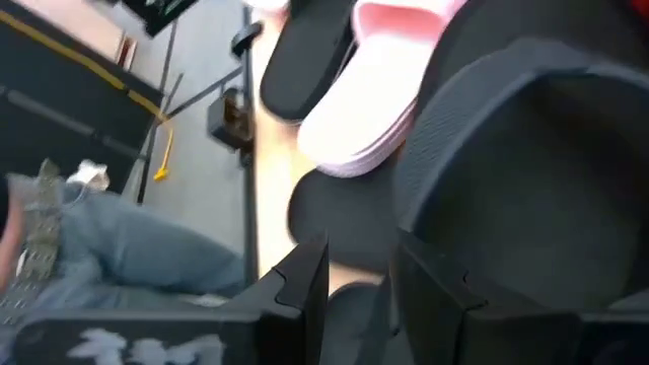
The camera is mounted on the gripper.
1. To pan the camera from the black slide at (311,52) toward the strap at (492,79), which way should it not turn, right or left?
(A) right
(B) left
B
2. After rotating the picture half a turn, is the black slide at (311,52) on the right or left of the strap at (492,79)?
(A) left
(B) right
B
